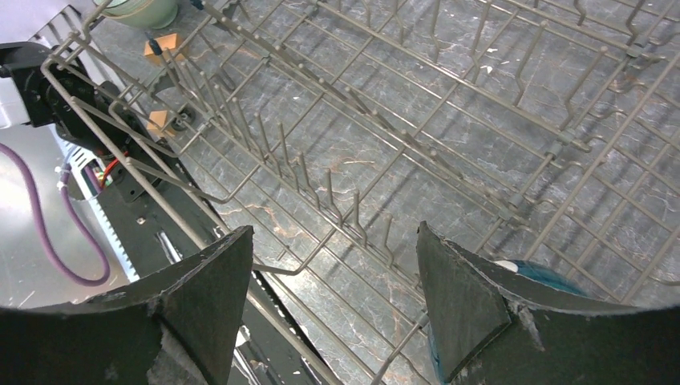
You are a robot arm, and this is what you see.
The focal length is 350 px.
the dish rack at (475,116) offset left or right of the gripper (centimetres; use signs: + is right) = +14.6
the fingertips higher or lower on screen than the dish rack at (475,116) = lower
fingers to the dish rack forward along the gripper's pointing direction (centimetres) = 21.0
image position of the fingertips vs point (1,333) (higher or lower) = higher
